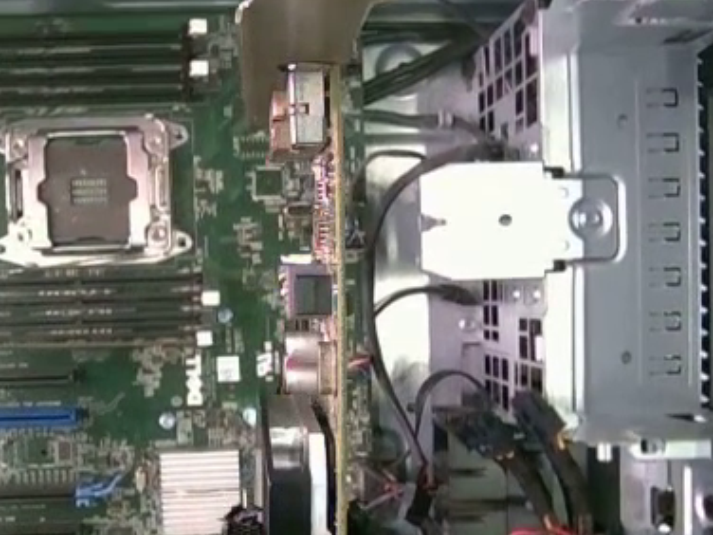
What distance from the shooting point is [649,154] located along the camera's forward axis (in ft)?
1.10

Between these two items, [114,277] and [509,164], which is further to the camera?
[114,277]

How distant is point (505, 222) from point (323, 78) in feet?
0.64

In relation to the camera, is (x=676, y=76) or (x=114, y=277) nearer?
(x=676, y=76)

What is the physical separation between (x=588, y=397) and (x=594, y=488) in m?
0.04

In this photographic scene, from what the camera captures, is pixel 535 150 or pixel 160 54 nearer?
pixel 535 150

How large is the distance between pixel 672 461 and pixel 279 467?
0.24 meters

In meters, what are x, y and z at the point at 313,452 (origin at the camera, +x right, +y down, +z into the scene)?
(-0.008, 0.033, 0.130)

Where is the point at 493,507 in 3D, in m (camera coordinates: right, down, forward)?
(0.059, 0.105, 0.328)

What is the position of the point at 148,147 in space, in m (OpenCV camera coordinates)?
(-0.107, -0.062, 0.378)

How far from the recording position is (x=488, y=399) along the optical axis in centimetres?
40.0

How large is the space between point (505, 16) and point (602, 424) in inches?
8.42

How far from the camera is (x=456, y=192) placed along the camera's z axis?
12.67 inches

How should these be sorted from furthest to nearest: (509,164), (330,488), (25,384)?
(25,384), (509,164), (330,488)

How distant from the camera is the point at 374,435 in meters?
0.39

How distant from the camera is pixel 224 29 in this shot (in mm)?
387

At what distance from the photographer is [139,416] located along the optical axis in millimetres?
375

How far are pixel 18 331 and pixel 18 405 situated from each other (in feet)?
0.13

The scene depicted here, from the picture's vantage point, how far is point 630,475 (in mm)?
331

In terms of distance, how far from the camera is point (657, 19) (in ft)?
0.99

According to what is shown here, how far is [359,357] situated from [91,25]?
219mm

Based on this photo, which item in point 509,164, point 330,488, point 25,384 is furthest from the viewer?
point 25,384

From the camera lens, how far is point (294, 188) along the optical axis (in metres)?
0.39
